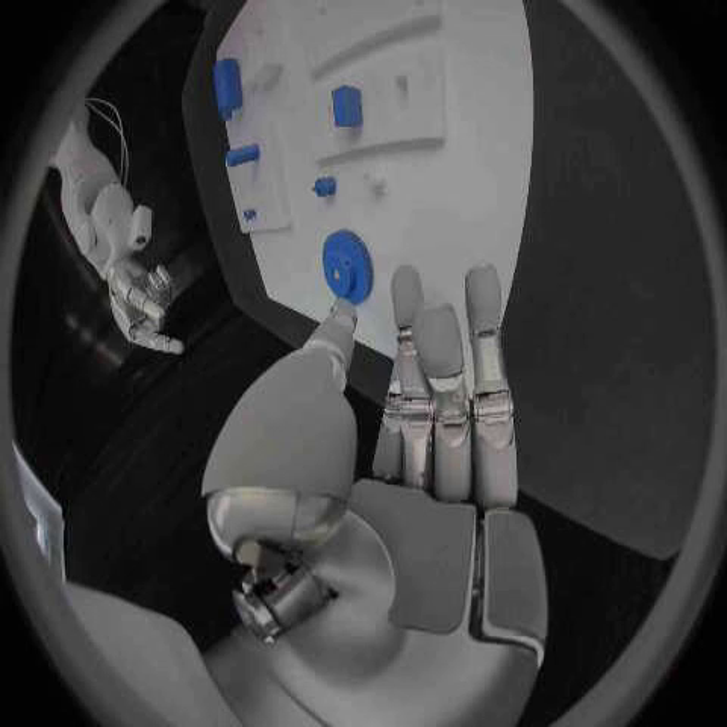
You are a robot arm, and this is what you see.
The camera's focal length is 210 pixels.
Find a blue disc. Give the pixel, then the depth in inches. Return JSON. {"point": [344, 268], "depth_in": 7.4}
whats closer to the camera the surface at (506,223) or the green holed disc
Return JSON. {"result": null}
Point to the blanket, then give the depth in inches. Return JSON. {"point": null, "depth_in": null}
